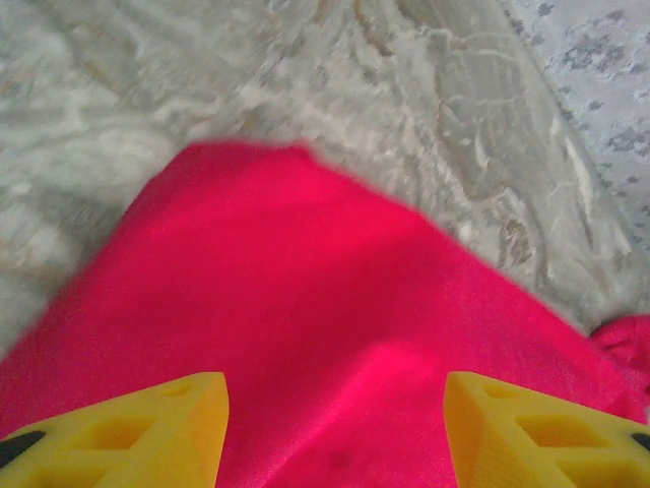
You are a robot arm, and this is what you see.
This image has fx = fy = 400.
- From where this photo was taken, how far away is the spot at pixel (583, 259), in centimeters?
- 43.8 cm.
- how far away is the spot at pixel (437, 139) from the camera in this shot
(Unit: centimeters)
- 31.3 cm.
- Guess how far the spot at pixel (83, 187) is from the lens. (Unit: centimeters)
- 19.6 cm.
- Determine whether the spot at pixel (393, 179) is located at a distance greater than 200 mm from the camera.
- Yes.
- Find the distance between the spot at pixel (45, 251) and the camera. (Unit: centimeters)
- 19.1 cm.
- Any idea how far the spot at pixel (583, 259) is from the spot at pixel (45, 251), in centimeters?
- 48.7 cm.
